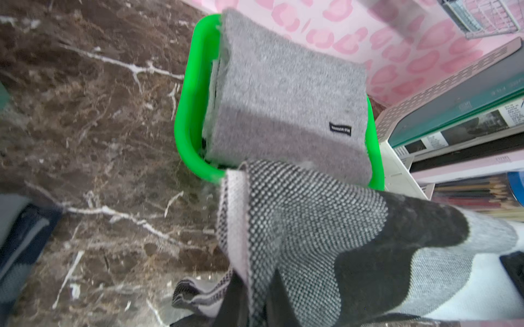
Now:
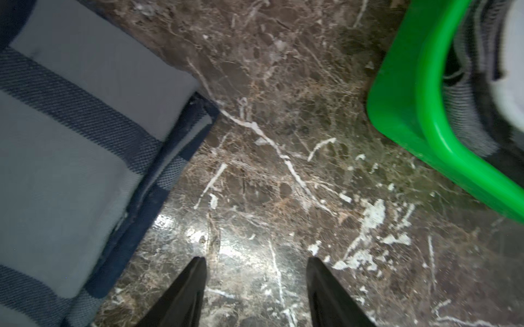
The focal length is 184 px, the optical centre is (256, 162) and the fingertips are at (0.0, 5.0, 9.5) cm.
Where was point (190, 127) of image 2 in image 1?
[24, 234]
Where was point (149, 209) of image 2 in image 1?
out of view
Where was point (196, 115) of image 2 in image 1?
[29, 223]
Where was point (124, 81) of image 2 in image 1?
out of view
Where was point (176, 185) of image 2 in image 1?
[26, 294]
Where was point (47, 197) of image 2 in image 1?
out of view
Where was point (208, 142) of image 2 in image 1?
[58, 239]
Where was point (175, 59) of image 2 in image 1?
[12, 186]
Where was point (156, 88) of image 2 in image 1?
out of view
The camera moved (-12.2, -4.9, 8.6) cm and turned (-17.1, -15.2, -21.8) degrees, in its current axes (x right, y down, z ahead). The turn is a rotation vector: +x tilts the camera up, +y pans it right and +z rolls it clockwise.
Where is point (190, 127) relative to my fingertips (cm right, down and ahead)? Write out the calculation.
Match in image 1: (24, 234)
Lens distortion: small
With the camera's turn undone = (24, 234) rotated by (17.1, 15.2, 21.8) degrees = (122, 107)
Parallax in x = 122 − 190 = -68 px
Pixels from centre = 122 − 256 = -134 px
Depth = (focal length × move right − pixels from centre × move ahead) / parallax = (184 × (-12.2) − (-134) × 8.6) / (-68) = (-2244.8 − (-1152.4)) / (-68) = -1092.4 / (-68) = 16.1 cm
Right of the camera = (x − centre x) × depth / focal length = (190 − 256) × 16.1 / 184 = -5.8 cm
Down from the camera = (y − centre y) × depth / focal length = (127 − 162) × 16.1 / 184 = -3.1 cm
From the fingertips = (right, down, depth) − fingertips = (-5.8, -3.1, 16.1) − (0.0, 5.0, 9.5) = (-5.8, -8.1, 6.6) cm
Between the fingers? no
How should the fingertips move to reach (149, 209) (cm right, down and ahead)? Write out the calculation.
Match in image 1: out of view, so can't triangulate
Depth ≈ 16.3 cm
Right of the camera ≈ -9.5 cm
Down from the camera ≈ 3.9 cm
From the fingertips = (right, down, depth) − fingertips = (-9.5, 3.9, 16.3) − (0.0, 5.0, 9.5) = (-9.5, -1.1, 6.8) cm
Between the fingers? no
